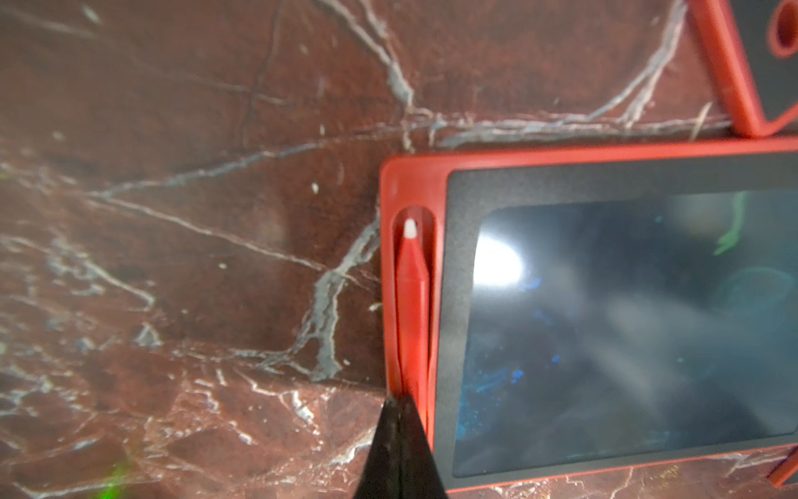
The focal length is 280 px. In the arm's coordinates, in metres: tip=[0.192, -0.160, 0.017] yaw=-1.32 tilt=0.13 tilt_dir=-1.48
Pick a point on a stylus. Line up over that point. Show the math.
Stylus: at (411, 265)
Going straight down, the gripper lands at: (396, 393)
Gap right in the image ≈ 0.003 m
Gap up in the image ≈ 0.052 m
Image right, in the arm's axes = (cos(yaw), sin(yaw)) = (cos(-1.32), sin(-1.32)) = (0.248, -0.969)
Image up, in the arm's axes = (-sin(yaw), cos(yaw)) = (0.969, 0.248)
Move = gap right × image right + gap up × image up = 0.003 × (0.248, -0.969) + 0.052 × (0.969, 0.248) = (0.051, 0.010) m
New position = tip + move = (0.192, -0.160) + (0.051, 0.010) = (0.243, -0.150) m
Length of the move = √(0.051² + 0.010²) = 0.052 m
Lined up before moving (within 0.02 m)? 0.052 ≥ 0.02, so no
